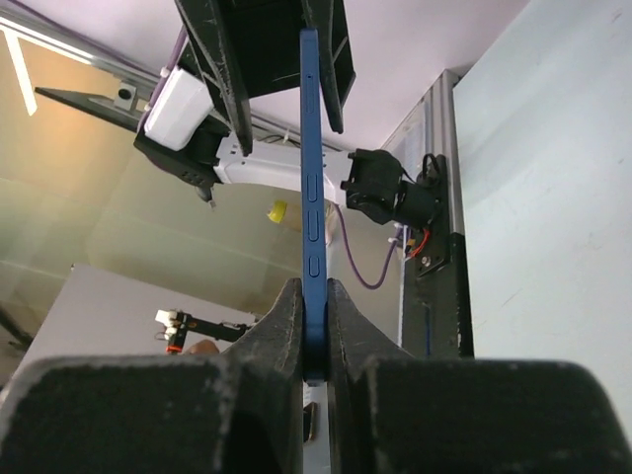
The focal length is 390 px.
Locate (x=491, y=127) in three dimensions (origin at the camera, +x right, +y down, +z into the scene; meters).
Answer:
(0.241, -0.156, 0.534)

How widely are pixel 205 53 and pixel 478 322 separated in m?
0.385

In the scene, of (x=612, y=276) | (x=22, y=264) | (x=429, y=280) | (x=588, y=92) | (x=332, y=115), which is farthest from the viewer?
(x=22, y=264)

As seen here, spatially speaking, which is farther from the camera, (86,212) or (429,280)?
(86,212)

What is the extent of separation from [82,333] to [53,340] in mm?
102

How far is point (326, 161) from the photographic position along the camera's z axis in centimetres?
54.4

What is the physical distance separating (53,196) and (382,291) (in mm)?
1372

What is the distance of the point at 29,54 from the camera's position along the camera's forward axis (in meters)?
0.903

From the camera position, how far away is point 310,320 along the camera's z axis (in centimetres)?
9.8

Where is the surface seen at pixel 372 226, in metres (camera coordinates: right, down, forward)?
(0.112, -0.028, 0.800)

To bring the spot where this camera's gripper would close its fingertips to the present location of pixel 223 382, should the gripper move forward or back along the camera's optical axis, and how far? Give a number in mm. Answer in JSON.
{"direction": "back", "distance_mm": 116}

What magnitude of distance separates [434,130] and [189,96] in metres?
0.423

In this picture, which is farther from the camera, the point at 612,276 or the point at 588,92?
the point at 588,92

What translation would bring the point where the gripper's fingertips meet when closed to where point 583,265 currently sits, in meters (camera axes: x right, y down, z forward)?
(0.235, 0.005, 0.188)

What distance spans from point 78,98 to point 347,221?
0.617 metres

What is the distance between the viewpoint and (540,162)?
1.399 ft

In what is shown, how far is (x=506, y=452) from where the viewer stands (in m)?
0.030

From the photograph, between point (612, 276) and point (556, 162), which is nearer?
point (612, 276)

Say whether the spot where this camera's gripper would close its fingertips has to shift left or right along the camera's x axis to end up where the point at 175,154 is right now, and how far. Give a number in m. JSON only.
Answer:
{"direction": "left", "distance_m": 0.193}

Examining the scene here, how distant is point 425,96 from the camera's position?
0.761 m

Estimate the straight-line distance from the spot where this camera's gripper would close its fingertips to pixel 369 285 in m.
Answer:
0.576

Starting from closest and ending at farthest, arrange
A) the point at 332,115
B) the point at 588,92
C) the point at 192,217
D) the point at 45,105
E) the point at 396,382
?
the point at 396,382
the point at 332,115
the point at 588,92
the point at 45,105
the point at 192,217

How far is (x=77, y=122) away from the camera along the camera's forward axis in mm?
1230

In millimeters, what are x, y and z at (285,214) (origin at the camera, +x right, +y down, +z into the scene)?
(-96, -75, 1149)

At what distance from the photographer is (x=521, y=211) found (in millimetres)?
427

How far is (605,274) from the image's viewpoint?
31.6cm

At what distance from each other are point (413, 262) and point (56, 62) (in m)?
0.932
